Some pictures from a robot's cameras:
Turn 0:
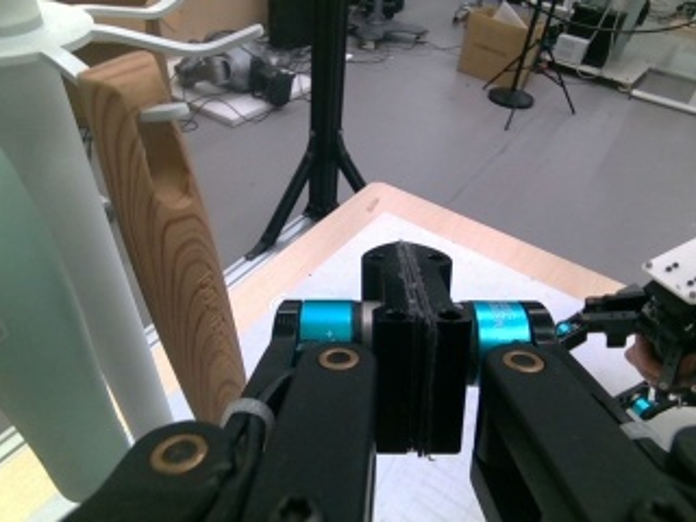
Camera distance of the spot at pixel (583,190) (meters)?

2.05m.

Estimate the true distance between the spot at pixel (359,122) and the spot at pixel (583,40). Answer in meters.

1.75m.

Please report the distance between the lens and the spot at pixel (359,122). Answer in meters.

2.41m.

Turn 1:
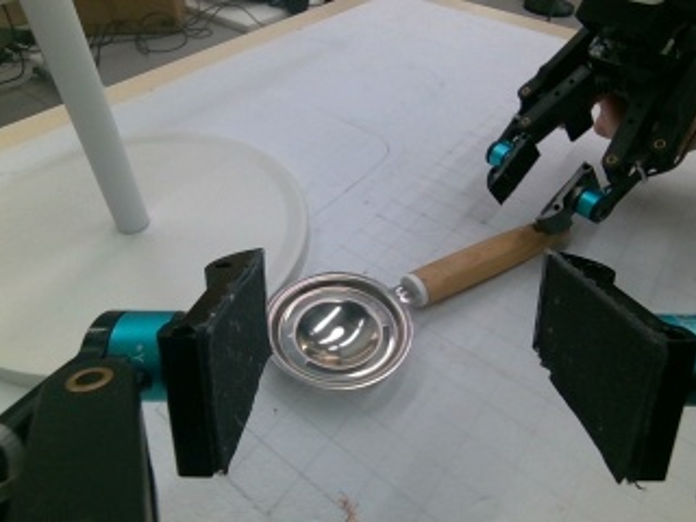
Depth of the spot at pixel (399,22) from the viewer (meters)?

0.57m.

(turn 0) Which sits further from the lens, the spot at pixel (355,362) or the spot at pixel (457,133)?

The spot at pixel (457,133).

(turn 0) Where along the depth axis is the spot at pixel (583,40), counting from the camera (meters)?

3.01m.

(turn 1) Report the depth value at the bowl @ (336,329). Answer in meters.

0.23m.

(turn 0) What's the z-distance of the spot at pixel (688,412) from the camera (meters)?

0.54m.

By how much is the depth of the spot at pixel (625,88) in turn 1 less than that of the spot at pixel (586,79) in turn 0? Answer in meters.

2.85m.

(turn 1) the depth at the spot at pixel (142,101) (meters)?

0.41m.

